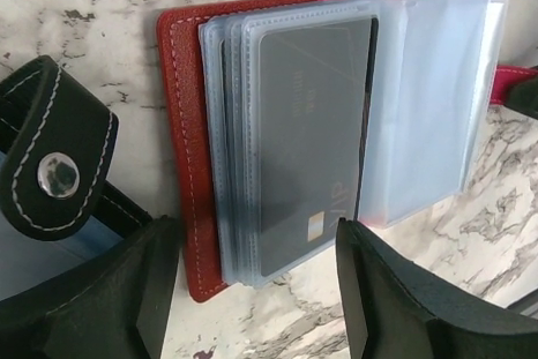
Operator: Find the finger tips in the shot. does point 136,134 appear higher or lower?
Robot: Higher
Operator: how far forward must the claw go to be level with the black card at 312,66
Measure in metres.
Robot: 0.034 metres
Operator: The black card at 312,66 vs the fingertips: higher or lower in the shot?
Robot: Higher
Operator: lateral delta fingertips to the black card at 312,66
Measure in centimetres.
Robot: Right: 1.8 centimetres
